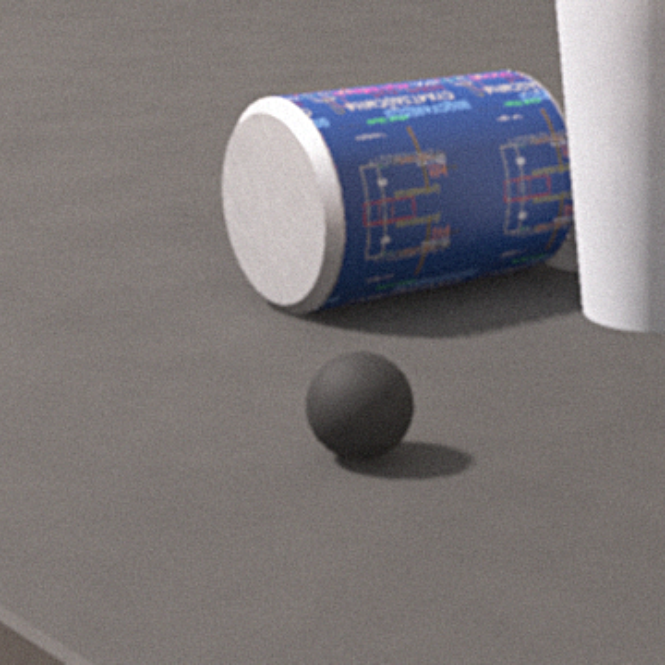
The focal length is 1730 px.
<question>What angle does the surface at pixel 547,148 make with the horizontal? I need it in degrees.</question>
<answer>67 degrees</answer>
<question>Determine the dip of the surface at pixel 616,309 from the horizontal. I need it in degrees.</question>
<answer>84 degrees</answer>
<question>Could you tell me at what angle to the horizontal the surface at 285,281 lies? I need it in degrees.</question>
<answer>90 degrees</answer>
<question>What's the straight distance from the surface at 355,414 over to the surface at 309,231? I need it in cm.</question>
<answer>13.9 cm</answer>
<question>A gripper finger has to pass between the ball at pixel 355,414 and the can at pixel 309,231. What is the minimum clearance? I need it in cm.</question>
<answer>10.2 cm</answer>
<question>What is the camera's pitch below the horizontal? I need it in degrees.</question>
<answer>16 degrees</answer>
